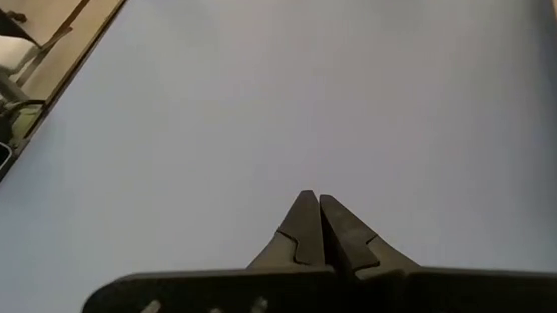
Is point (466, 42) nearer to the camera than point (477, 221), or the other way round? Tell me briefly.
Point (477, 221), it seems.
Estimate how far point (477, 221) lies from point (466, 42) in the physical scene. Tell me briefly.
About 18.8 centimeters apart.
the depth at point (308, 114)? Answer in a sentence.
That's 30.1 centimeters.
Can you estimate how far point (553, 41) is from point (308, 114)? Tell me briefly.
About 24.1 centimeters apart.
